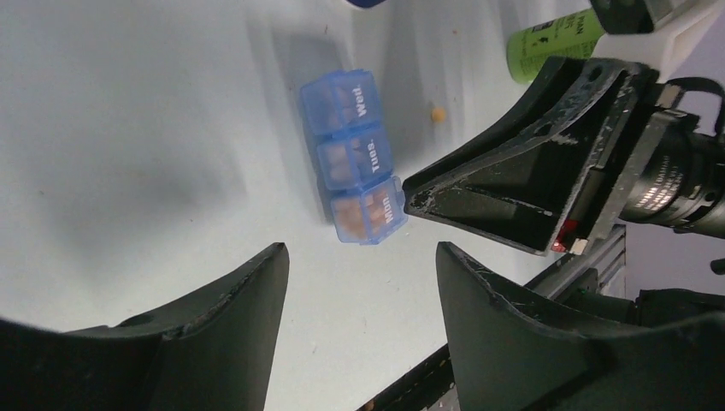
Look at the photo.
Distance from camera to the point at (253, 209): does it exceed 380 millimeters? Nope.
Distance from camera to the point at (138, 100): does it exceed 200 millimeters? Nope.
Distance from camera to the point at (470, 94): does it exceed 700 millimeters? Nope.
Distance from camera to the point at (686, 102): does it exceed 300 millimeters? Yep.
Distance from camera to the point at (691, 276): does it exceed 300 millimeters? Yep.
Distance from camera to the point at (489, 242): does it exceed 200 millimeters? Yep.
